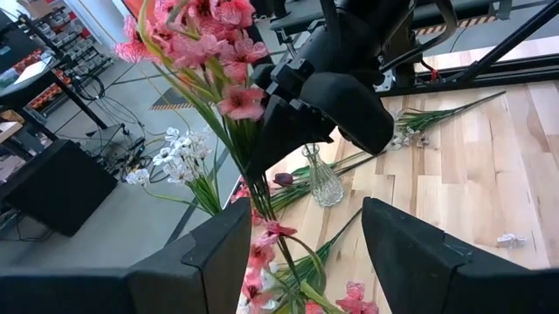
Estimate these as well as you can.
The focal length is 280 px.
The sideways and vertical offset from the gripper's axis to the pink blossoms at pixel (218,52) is 2.1 inches to the left and 2.3 inches up.
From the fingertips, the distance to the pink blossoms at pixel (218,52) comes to 5.4 inches.
